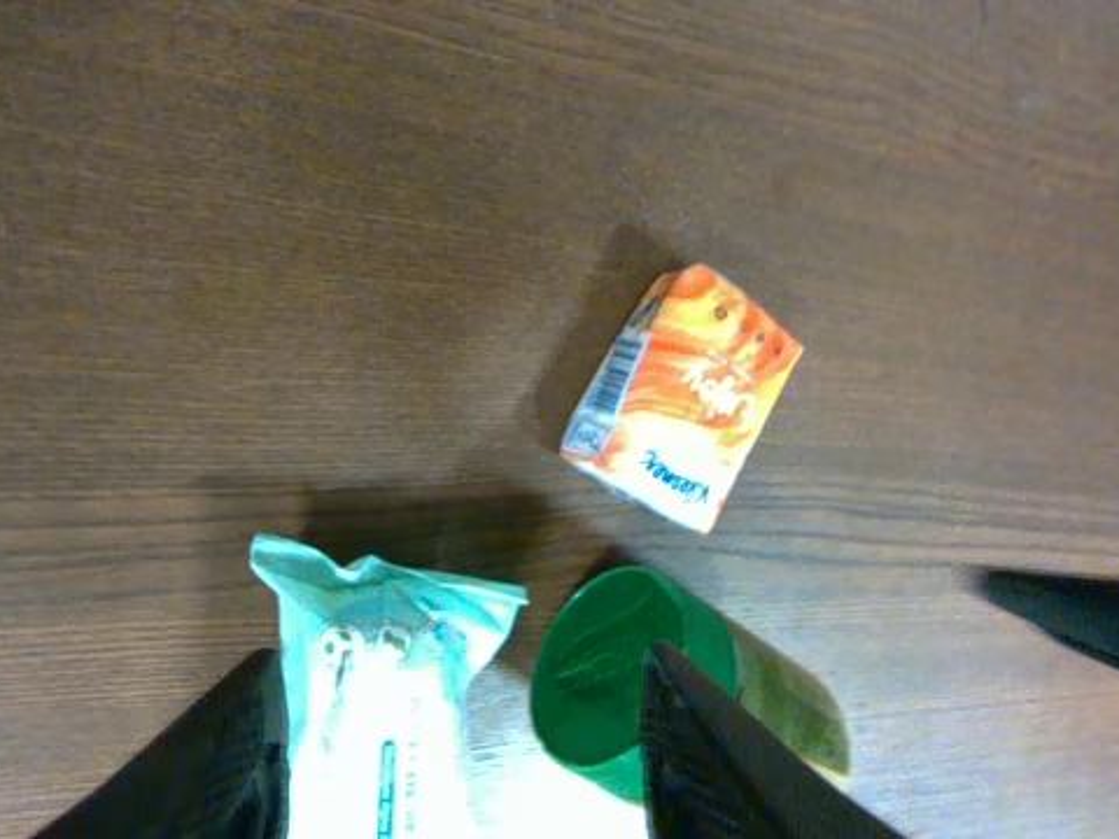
Between the green lid seen at (630, 609) and the packet seen at (695, 364), the distance is 3.2 in.
The packet seen at (695, 364) measures 2.2 in across.
